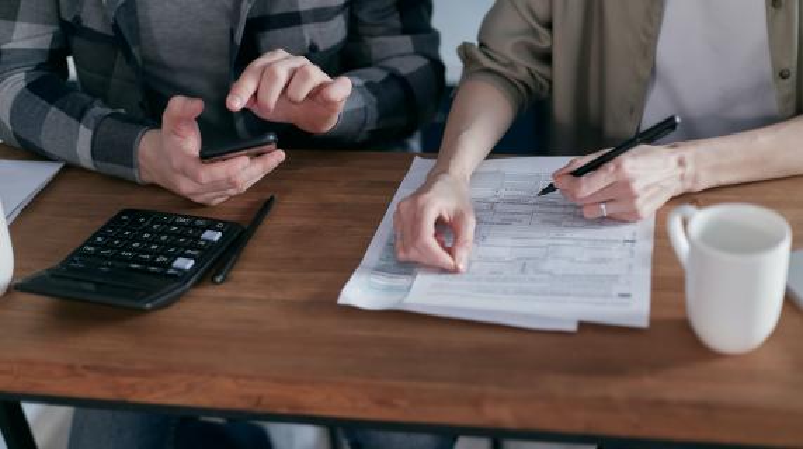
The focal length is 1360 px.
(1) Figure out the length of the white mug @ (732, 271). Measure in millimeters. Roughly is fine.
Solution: 104
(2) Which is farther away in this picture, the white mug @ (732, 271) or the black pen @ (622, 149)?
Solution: black pen
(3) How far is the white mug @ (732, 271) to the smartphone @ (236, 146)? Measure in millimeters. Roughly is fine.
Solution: 464
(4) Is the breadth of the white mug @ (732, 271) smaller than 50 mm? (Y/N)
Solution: N.
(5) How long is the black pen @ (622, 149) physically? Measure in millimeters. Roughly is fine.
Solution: 128
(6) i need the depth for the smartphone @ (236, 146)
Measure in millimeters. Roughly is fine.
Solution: 1186
